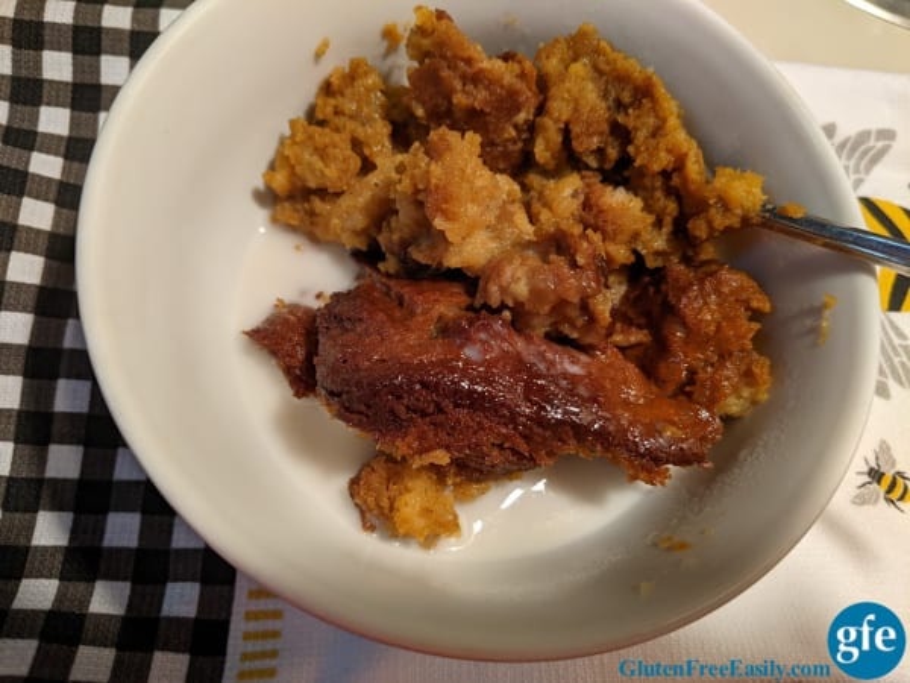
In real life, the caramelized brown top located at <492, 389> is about 79 mm long.
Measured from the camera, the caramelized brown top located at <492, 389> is 176 mm away.
